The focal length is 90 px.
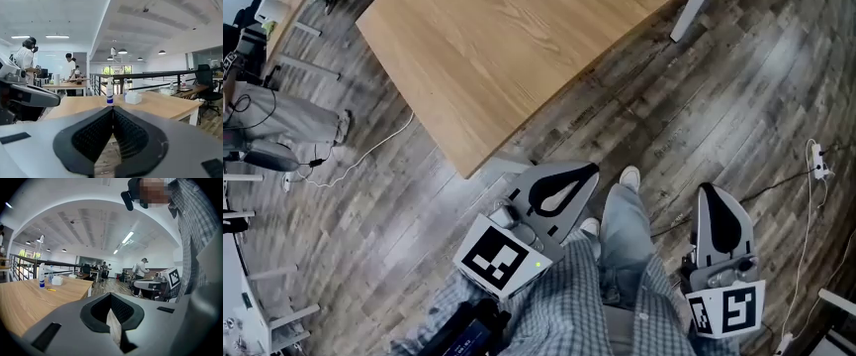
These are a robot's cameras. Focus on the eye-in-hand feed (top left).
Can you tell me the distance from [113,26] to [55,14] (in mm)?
2971

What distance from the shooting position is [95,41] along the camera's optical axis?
295.9 centimetres

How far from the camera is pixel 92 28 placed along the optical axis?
4556 millimetres

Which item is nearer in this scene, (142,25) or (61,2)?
(61,2)

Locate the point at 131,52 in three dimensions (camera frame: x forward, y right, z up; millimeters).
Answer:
(6560, 1531, 2722)

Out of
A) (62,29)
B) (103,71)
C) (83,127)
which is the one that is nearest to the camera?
(83,127)

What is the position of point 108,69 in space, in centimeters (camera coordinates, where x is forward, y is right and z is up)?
(636.2, -19.6, 132.5)

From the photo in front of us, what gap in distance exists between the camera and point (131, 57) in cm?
661.0

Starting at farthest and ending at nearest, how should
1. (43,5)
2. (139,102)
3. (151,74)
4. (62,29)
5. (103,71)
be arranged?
1. (103,71)
2. (62,29)
3. (43,5)
4. (151,74)
5. (139,102)

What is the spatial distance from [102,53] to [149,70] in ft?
12.493

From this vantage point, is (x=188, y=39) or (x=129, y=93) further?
(x=188, y=39)

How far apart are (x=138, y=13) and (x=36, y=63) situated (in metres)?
6.182

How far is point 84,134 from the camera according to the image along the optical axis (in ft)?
0.254

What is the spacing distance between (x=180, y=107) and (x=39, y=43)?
6.782 metres

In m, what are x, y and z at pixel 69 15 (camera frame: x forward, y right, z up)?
(3.138, -1.959, 3.176)

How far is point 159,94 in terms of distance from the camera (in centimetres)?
114.6

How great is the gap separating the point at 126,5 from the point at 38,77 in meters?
5.209

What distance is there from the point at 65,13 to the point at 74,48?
7.499ft

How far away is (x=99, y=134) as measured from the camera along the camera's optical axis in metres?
0.098

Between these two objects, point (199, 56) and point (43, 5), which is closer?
point (43, 5)

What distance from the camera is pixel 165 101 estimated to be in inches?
34.26

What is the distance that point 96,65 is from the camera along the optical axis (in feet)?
20.126

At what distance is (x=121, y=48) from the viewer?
6.365 metres
